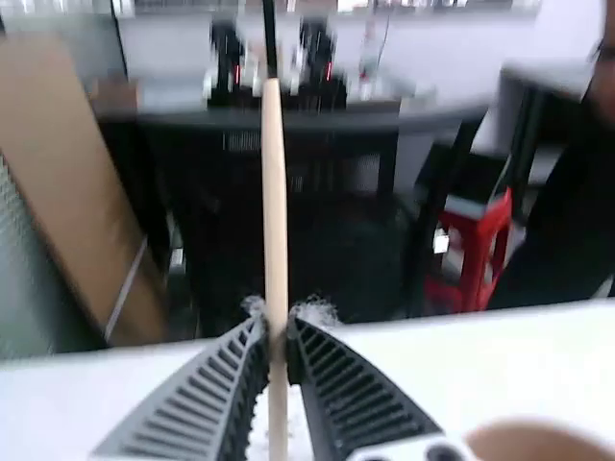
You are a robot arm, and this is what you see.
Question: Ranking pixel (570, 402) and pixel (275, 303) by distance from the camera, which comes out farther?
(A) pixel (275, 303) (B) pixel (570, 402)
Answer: B

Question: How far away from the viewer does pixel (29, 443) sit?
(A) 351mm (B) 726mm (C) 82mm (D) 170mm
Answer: A

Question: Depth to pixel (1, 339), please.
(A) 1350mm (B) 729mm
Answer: B

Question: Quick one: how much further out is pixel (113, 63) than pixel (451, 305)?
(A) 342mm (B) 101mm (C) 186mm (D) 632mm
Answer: A

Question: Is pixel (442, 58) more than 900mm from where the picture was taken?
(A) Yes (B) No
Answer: A

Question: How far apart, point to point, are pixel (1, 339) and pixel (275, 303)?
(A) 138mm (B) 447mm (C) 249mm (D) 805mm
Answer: D

